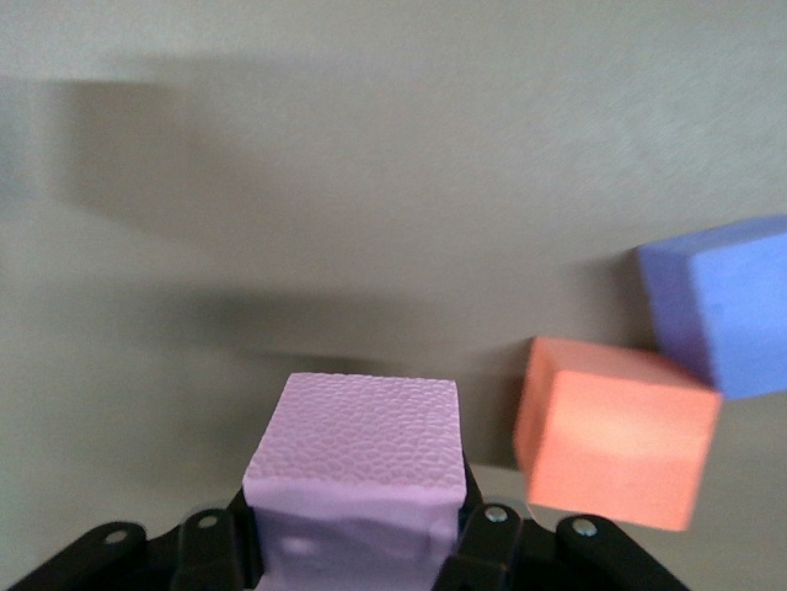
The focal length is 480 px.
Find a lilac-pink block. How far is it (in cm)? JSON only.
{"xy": [353, 480], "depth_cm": 11.7}
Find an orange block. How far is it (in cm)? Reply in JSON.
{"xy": [616, 425], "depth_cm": 18.4}
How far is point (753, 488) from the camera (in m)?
0.240
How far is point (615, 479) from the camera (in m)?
0.187
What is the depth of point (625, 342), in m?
0.237
